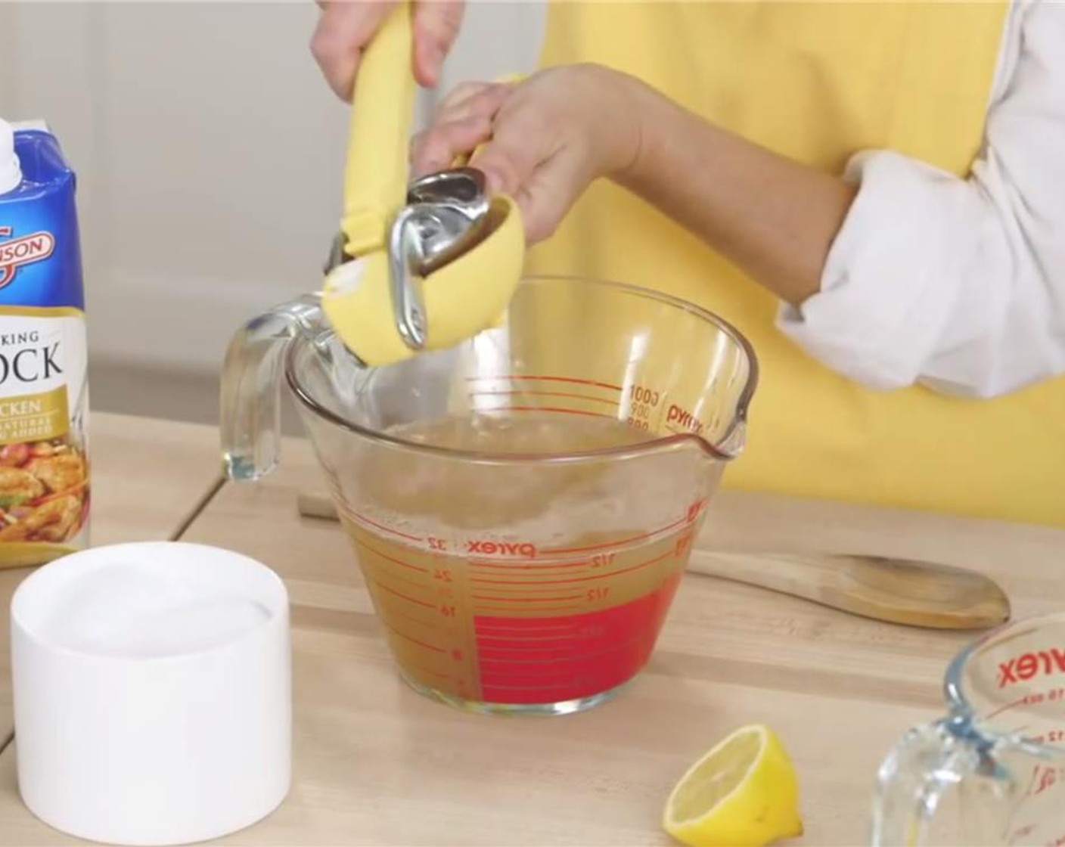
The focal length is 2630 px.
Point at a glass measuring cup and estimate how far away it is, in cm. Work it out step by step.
Position in the image: (511, 477)
Edges: (226, 448), (707, 499)
Apparent size = √((707 − 226)² + (499 − 448)²) = 484 px
Physical size ≈ 16.4 cm
Distance = focal length × physical size / apparent size = 2630 × 16.4 / 484 = 89.1 cm
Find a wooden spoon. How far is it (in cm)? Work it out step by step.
Position in the image: (840, 583)
Edges: (297, 503), (1005, 604)
Apparent size = √((1005 − 297)² + (604 − 503)²) = 715 px
Physical size ≈ 26.5 cm
Distance = focal length × physical size / apparent size = 2630 × 26.5 / 715 = 97.5 cm
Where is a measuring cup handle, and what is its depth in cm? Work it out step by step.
Position in the image: (259, 386)
Edges: (234, 477), (287, 302)
Apparent size = √((287 − 234)² + (477 − 302)²) = 183 px
Physical size ≈ 6.2 cm
Distance = focal length × physical size / apparent size = 2630 × 6.2 / 183 = 89.1 cm
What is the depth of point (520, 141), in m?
0.97
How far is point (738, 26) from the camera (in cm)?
115.1
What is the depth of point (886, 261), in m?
1.09
